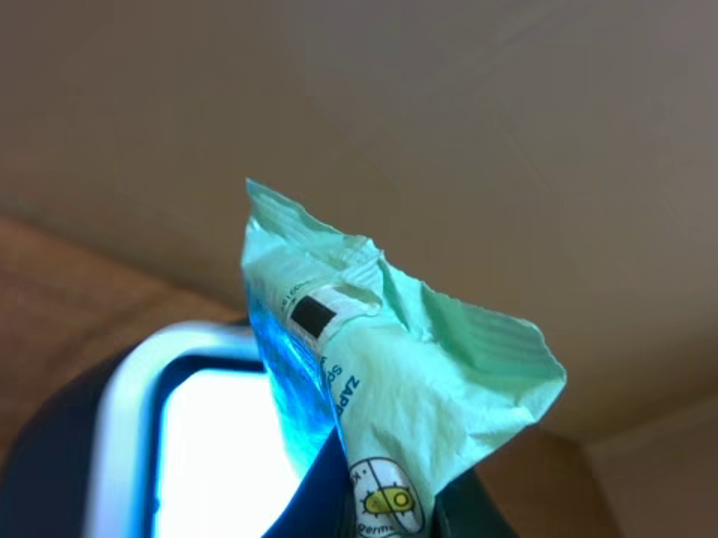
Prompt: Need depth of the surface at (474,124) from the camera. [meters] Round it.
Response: about 0.22 meters

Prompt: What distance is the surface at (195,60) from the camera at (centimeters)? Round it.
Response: about 18 centimeters

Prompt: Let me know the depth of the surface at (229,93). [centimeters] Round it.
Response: about 19 centimeters

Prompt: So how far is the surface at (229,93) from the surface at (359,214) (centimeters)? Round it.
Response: about 9 centimeters

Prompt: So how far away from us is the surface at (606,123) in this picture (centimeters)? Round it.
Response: about 23 centimeters

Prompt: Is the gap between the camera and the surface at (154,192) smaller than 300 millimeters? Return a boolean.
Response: true

